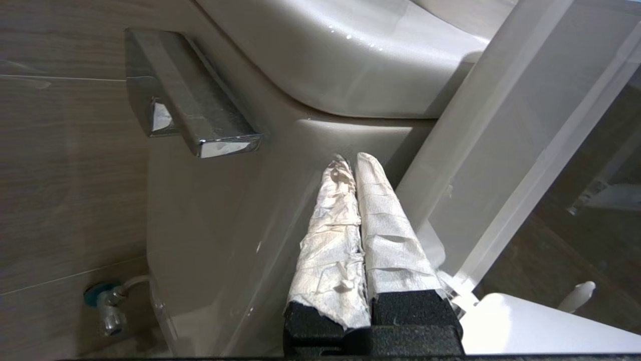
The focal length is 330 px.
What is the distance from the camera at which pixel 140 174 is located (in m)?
0.458
